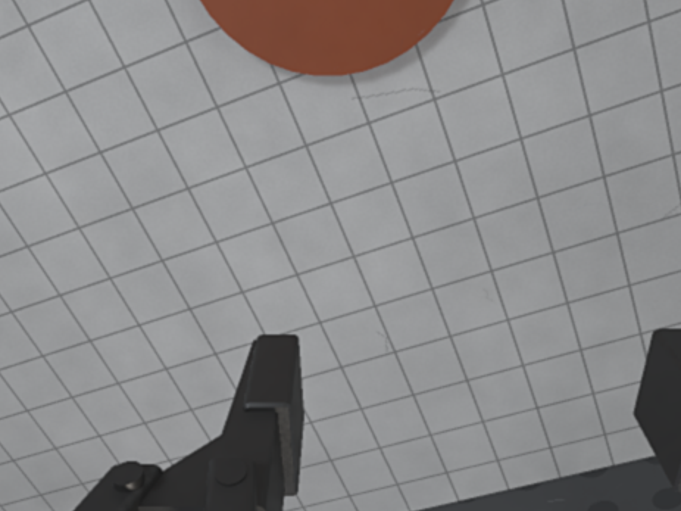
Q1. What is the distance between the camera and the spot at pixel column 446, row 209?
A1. ~23.6 centimetres

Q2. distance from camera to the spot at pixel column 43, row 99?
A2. ~22.4 centimetres

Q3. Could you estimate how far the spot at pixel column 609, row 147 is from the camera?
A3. ~22.2 centimetres

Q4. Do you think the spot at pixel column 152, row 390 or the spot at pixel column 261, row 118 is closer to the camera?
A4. the spot at pixel column 261, row 118

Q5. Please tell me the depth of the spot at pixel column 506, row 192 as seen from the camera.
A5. ~23.1 centimetres

